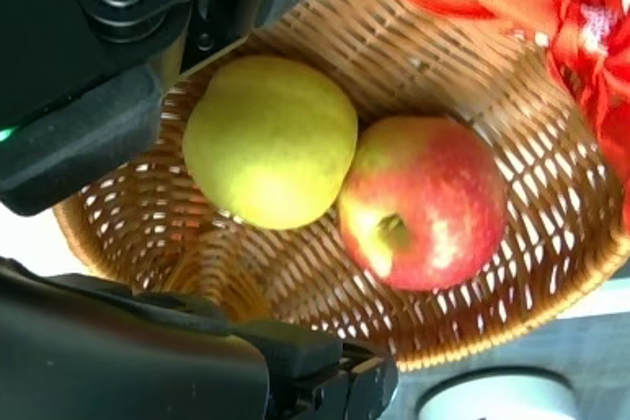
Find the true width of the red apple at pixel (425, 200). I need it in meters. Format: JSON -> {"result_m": 0.059}
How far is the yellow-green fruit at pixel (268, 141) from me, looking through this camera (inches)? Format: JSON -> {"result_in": 8.5}
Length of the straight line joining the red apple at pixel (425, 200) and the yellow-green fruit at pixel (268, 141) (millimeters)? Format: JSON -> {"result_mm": 57}
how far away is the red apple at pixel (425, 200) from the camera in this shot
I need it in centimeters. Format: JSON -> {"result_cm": 21.9}
